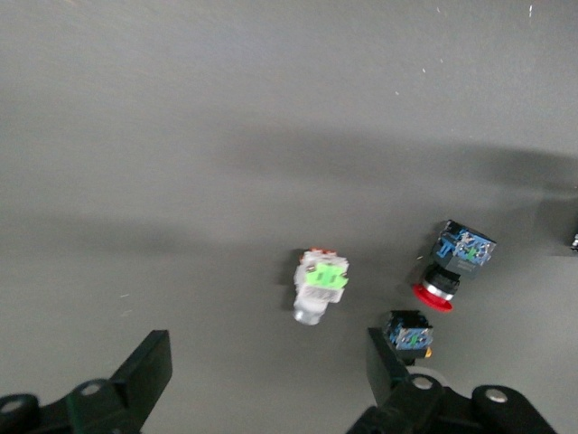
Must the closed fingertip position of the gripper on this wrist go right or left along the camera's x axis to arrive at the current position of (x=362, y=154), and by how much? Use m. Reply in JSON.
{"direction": "right", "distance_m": 0.068}

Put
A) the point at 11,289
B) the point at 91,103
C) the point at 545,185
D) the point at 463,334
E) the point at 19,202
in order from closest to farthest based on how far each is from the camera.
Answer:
the point at 91,103 < the point at 19,202 < the point at 11,289 < the point at 545,185 < the point at 463,334

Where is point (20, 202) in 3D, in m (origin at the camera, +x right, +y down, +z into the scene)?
(-0.209, -0.014, 0.267)

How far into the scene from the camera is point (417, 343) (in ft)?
1.109

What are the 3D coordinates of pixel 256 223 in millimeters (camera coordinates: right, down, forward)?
(-30, 2, 298)

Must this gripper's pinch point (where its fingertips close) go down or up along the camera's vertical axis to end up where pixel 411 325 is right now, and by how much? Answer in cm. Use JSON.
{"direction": "down", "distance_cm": 3.8}

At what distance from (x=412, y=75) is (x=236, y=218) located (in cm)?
17.8

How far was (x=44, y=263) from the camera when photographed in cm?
29.1

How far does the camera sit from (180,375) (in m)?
0.358

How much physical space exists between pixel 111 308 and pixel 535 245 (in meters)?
0.410

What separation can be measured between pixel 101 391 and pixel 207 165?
0.194 metres

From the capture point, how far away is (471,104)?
0.913 feet

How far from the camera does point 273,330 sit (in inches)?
13.72

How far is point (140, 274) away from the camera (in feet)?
1.001

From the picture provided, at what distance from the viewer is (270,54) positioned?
24.7 centimetres

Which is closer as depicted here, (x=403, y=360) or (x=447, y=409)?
(x=447, y=409)

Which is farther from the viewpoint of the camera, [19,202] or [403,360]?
[403,360]

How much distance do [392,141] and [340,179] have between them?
0.052m

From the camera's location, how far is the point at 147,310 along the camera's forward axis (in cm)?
32.1

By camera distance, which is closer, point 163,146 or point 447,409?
point 447,409

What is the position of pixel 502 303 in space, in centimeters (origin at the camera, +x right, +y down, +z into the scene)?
(22.5, 8.8, 37.1)

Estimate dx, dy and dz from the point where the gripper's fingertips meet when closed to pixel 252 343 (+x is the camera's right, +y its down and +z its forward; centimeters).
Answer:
(-2.9, 6.1, 18.7)

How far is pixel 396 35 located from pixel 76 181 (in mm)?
262

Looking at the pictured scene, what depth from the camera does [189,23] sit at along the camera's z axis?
23.3 centimetres

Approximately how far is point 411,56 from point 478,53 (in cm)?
5.3

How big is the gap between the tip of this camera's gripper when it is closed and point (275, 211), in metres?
0.149

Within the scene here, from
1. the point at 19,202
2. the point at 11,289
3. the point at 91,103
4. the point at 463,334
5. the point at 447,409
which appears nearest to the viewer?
the point at 447,409
